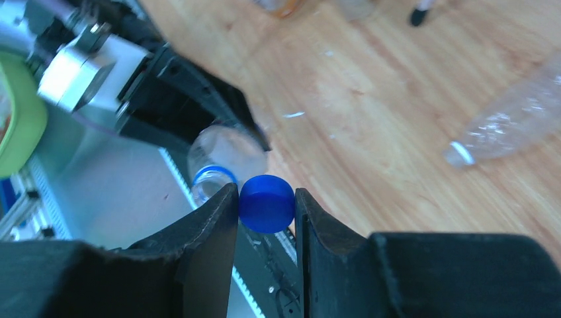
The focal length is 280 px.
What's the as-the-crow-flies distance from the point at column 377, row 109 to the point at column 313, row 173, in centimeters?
Around 12.9 cm.
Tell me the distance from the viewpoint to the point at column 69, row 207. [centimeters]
Around 65.4 cm.
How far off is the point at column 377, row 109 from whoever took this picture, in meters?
Around 0.395 m.
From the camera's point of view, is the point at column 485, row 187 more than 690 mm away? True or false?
False.
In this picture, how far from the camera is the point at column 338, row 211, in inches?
Around 16.1 in.
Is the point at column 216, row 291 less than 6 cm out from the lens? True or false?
False.
